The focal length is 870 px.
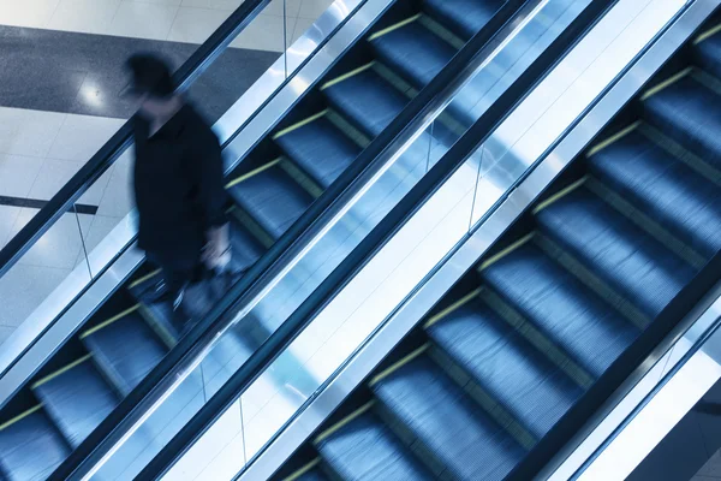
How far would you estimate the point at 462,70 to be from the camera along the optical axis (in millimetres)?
3877

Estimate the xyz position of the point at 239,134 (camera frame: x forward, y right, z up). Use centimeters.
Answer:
(528, -73, 65)

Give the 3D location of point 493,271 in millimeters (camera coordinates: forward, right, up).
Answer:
(4172, 638, -147)

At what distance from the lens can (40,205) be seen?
20.9 ft

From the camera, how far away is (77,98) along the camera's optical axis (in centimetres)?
716

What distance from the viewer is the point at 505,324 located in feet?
13.5

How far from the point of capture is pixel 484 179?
4035mm

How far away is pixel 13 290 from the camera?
16.8ft

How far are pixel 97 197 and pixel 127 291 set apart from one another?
669mm

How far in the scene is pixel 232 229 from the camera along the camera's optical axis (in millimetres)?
5113

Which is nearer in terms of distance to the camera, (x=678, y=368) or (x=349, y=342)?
(x=678, y=368)

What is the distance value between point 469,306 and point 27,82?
482cm

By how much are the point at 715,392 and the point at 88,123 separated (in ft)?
17.3

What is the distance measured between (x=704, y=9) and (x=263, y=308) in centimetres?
252

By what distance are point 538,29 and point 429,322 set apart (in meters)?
1.49

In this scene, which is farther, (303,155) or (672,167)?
(303,155)

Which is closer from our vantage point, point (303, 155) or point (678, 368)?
point (678, 368)

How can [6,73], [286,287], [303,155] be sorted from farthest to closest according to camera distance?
1. [6,73]
2. [303,155]
3. [286,287]

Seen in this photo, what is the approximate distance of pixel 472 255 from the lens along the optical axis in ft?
13.5

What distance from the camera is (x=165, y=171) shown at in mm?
3570

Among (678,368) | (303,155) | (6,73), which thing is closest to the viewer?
(678,368)

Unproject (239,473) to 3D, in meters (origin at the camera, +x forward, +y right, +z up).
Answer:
(3.93, -0.55, -1.05)

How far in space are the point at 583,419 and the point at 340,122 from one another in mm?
2892
